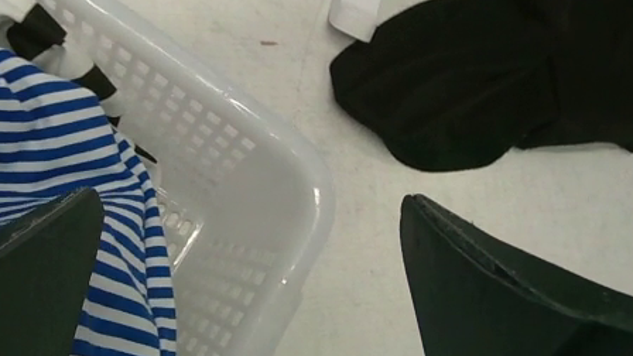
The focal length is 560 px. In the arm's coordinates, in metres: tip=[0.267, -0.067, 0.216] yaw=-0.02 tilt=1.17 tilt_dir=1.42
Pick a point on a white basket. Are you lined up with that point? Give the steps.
White basket: at (246, 194)
Spot straight below the gripper: (167, 251)
Error right in the image ~ 0.032 m
Error up in the image ~ 0.027 m
Image right, in the arm's axes = (cos(yaw), sin(yaw)) = (cos(-0.02), sin(-0.02)) = (1.000, -0.020)
Image up, in the arm's axes = (-sin(yaw), cos(yaw)) = (0.020, 1.000)
Move = error right * image right + error up * image up = 0.032 * (1.000, -0.020) + 0.027 * (0.020, 1.000) = (0.033, 0.026) m
New position = tip + move = (0.267, -0.067) + (0.033, 0.026) = (0.300, -0.041) m
Distance to move = sqrt(0.033**2 + 0.026**2) = 0.042 m
Lined up (within 0.02 m)? 0.042 >= 0.02, so no
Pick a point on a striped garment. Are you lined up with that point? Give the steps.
Striped garment: at (13, 137)
Spot straight below the gripper: (167, 251)
Error right in the image ~ -0.077 m
Error up in the image ~ 0.038 m
Image right, in the arm's axes = (cos(yaw), sin(yaw)) = (cos(-0.02), sin(-0.02)) = (1.000, -0.020)
Image up, in the arm's axes = (-sin(yaw), cos(yaw)) = (0.020, 1.000)
Move = error right * image right + error up * image up = -0.077 * (1.000, -0.020) + 0.038 * (0.020, 1.000) = (-0.076, 0.040) m
New position = tip + move = (0.267, -0.067) + (-0.076, 0.040) = (0.191, -0.027) m
Distance to move = sqrt((-0.076)**2 + 0.040**2) = 0.086 m
Lined up (within 0.02 m)? 0.086 >= 0.02, so no
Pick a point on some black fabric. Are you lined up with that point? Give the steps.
Black fabric: at (557, 57)
Spot straight below the gripper: (167, 251)
Error right in the image ~ 0.276 m
Error up in the image ~ 0.149 m
Image right, in the arm's axes = (cos(yaw), sin(yaw)) = (cos(-0.02), sin(-0.02)) = (1.000, -0.020)
Image up, in the arm's axes = (-sin(yaw), cos(yaw)) = (0.020, 1.000)
Move = error right * image right + error up * image up = 0.276 * (1.000, -0.020) + 0.149 * (0.020, 1.000) = (0.279, 0.143) m
New position = tip + move = (0.267, -0.067) + (0.279, 0.143) = (0.546, 0.076) m
Distance to move = sqrt(0.279**2 + 0.143**2) = 0.314 m
Lined up (within 0.02 m)? 0.314 >= 0.02, so no
